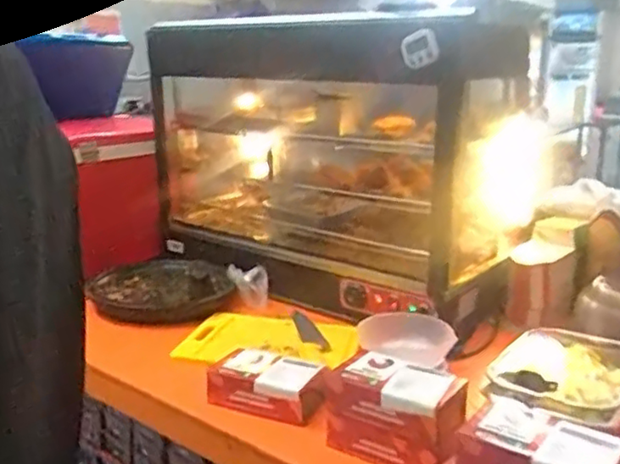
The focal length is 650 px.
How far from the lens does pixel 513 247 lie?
151.8cm

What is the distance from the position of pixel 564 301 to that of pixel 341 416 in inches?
27.21

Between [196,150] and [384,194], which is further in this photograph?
[196,150]

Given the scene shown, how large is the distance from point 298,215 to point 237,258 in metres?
0.210

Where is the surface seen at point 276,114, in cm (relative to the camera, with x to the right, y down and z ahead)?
(-9.2, -32.6, 179.7)

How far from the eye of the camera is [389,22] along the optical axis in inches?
47.58

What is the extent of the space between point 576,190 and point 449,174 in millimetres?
744

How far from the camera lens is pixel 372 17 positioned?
1235 mm

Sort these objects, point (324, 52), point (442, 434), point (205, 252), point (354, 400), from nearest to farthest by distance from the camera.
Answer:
point (442, 434)
point (354, 400)
point (324, 52)
point (205, 252)

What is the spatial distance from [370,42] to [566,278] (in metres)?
0.669

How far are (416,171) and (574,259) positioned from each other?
40.2 cm

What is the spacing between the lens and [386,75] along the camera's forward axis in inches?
47.90

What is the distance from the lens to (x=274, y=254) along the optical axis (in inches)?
64.75

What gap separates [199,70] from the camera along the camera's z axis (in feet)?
5.137

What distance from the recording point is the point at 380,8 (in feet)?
4.068

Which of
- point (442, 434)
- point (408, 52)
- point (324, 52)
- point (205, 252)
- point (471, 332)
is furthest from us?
point (205, 252)

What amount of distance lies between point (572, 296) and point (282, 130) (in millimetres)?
914

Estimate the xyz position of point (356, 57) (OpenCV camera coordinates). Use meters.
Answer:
(0.092, -0.345, 1.274)

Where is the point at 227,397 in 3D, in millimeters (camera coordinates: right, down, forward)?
(-134, 269, 1052)

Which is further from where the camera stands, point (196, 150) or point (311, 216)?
point (196, 150)

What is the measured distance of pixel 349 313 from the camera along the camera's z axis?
4.745ft

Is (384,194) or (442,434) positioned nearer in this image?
(442,434)

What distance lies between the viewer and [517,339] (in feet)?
4.341
